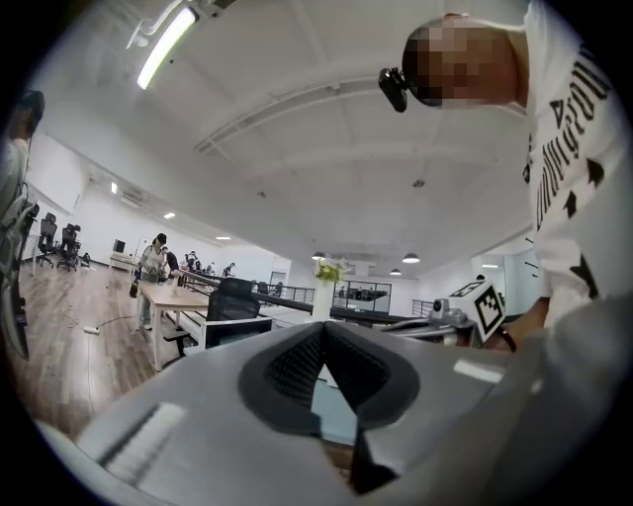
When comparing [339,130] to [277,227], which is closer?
[339,130]

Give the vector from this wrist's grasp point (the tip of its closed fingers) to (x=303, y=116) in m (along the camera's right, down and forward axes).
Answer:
(-0.281, -2.179, 1.782)

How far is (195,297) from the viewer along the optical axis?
158.6cm

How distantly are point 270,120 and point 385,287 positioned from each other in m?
7.23

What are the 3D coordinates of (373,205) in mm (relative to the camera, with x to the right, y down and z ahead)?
(1340, -1136, 3580)

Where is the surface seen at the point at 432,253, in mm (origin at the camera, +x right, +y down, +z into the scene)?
(4014, 133, 4612)

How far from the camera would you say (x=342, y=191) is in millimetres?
3406

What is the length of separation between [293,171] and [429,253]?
203.91 inches

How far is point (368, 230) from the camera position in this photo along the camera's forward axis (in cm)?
457.7

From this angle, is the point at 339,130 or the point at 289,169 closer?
the point at 339,130

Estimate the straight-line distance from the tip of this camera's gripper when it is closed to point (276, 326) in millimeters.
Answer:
727

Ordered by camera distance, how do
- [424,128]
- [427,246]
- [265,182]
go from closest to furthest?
[424,128] → [265,182] → [427,246]

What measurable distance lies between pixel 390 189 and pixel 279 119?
2590 millimetres

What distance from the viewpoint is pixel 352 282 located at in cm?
720.5

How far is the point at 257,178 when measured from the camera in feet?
11.17

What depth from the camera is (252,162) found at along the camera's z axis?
9.529 feet

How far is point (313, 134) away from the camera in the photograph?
7.284 feet

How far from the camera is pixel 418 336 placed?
15.2 cm

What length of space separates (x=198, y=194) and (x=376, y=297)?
737.6cm

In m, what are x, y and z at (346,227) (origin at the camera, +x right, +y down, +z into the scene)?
(0.840, -0.707, 4.697)

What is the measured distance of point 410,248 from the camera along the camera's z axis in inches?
193.57

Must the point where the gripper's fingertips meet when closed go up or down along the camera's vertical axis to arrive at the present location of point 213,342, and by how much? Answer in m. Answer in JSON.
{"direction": "down", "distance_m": 0.283}

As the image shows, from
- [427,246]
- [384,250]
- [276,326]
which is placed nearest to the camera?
[276,326]

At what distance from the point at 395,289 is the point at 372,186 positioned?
5222mm

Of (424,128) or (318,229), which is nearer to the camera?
(424,128)

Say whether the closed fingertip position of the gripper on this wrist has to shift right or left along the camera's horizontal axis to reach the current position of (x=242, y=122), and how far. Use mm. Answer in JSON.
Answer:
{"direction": "left", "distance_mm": 1265}

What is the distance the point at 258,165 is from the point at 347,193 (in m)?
2.17
